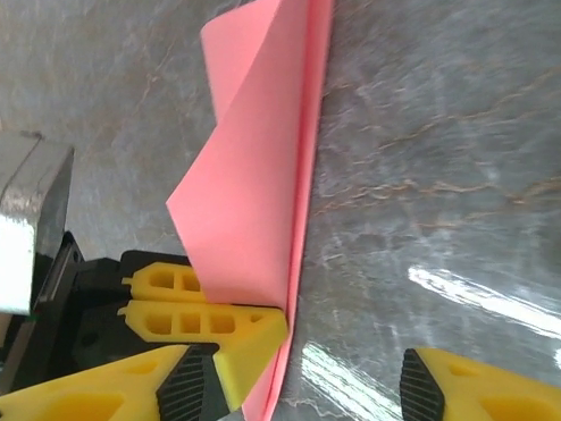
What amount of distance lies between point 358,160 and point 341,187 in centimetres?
1.3

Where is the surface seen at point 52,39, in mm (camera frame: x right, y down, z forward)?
(-185, -140, 363)

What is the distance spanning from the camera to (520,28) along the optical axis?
101mm

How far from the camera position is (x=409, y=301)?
143 mm

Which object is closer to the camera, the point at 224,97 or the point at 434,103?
the point at 434,103

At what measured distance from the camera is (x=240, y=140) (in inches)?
5.60

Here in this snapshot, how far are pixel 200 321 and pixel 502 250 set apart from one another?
109 mm

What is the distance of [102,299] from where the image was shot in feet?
0.56

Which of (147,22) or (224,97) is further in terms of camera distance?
(147,22)

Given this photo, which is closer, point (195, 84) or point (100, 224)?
point (195, 84)

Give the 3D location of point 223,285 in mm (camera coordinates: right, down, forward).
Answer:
(-22, 29, 172)

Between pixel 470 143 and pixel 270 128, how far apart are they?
0.06m

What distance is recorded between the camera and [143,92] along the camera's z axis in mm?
258

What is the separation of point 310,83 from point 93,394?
0.12m

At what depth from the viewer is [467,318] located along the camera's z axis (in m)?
0.13

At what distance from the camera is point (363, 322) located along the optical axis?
0.525ft

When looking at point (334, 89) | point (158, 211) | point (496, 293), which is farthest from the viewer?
point (158, 211)

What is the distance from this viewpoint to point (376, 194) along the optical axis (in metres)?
0.14

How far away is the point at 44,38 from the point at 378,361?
0.38m

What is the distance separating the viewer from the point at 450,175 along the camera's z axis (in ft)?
0.40

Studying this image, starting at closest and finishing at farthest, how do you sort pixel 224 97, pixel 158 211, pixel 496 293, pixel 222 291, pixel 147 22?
pixel 496 293
pixel 222 291
pixel 224 97
pixel 147 22
pixel 158 211

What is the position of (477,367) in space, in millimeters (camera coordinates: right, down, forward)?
(35, 28, 78)

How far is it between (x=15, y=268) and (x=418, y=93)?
123 mm
